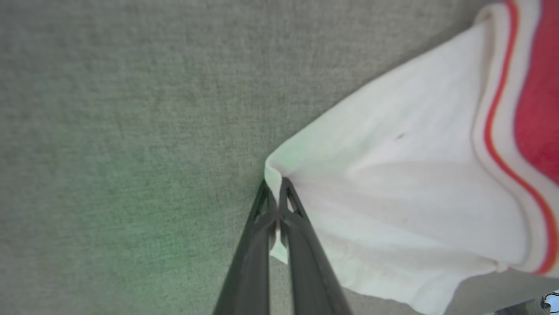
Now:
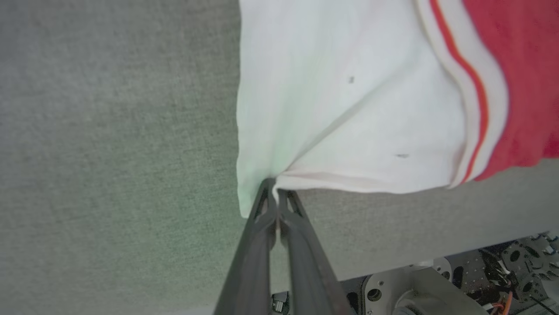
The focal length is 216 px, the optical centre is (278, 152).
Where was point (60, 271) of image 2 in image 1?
out of view
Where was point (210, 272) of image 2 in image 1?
out of view
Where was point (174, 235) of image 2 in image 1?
out of view
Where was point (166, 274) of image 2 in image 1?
out of view
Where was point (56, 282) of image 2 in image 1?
out of view
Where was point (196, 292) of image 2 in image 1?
out of view
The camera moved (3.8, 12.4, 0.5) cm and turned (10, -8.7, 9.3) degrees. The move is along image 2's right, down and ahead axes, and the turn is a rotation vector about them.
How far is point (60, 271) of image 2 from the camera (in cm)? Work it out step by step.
Same point in image 1: out of view, so can't triangulate
Depth by eye ≈ 12.6 cm
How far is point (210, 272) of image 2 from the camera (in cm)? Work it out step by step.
Same point in image 1: out of view, so can't triangulate
Depth by eye ≈ 13.2 cm
